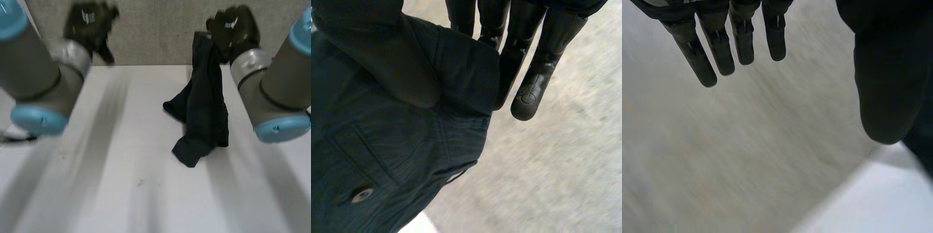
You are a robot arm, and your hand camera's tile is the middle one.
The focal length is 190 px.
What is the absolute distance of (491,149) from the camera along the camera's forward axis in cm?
58.4

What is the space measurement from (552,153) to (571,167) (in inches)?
2.52

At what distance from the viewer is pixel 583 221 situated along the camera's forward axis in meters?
0.521

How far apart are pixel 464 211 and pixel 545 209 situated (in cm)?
23.4

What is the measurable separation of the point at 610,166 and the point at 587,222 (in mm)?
166

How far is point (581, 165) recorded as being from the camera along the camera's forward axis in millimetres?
537

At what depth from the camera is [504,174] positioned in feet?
1.870

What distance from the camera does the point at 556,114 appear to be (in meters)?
0.564

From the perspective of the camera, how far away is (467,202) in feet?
1.896

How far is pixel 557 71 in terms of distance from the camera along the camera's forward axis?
57.6 centimetres

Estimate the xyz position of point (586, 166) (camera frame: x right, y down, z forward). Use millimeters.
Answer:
(344, 145, 535)

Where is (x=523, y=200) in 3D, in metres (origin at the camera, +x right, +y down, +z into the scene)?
(0.171, 0.250, 0.553)

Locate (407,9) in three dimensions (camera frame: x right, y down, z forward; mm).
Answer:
(-209, -382, 687)

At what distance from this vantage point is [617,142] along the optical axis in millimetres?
527

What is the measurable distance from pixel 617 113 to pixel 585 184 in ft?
0.720

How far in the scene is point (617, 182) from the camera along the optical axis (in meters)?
0.517

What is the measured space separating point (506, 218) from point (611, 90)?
48.0 cm

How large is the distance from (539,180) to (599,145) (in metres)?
0.197
